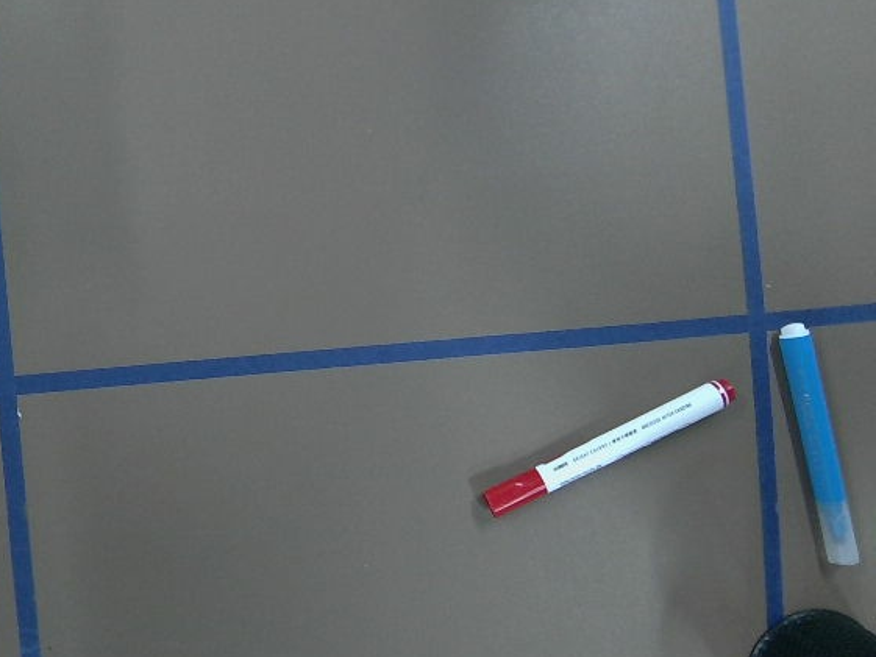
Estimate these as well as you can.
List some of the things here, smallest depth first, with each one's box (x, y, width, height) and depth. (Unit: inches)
red and white marker: [484, 379, 253, 138], 15.0 in
blue marker: [779, 323, 80, 242], 15.2 in

